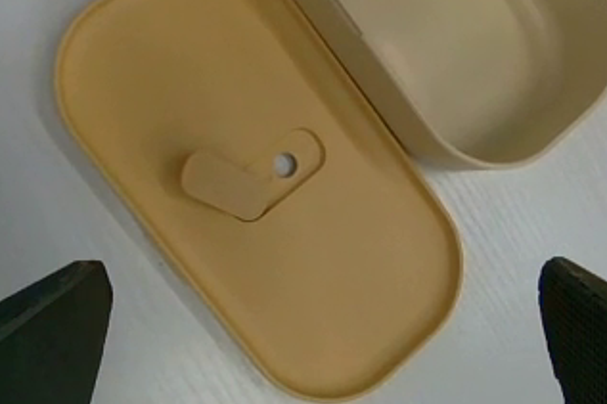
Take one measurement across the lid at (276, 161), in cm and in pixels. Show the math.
Actual span ~ 10.2 cm
Edge pixels: (162, 250), (362, 96)
Span in the image = sqrt((362 - 162)**2 + (250 - 96)**2) = 252 px
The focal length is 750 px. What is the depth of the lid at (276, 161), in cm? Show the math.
Depth = focal length * actual span / span in the image = 750 * 10.2 / 252 = 30.4 cm
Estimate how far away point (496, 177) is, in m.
0.34
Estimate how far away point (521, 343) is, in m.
0.34
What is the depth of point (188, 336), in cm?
29.2
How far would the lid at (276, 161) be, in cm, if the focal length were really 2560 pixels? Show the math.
Depth = focal length * actual span / span in the image = 2560 * 10.2 / 252 = 103.6 cm
